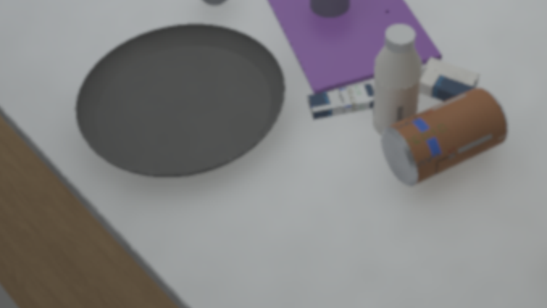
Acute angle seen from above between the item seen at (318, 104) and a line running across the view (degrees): 11°
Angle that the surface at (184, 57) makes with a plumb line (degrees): 90°
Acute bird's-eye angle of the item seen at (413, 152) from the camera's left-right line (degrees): 26°
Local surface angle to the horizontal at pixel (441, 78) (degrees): 0°
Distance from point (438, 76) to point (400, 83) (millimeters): 118 millimetres
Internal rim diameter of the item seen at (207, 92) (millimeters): 232 millimetres
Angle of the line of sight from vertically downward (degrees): 39°
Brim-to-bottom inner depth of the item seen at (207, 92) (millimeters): 21 millimetres
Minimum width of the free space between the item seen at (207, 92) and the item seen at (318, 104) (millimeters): 27 millimetres
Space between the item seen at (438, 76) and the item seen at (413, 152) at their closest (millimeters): 13 millimetres
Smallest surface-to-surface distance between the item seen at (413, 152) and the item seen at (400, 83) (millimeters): 8 millimetres
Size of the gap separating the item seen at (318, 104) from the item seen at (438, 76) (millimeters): 49 millimetres
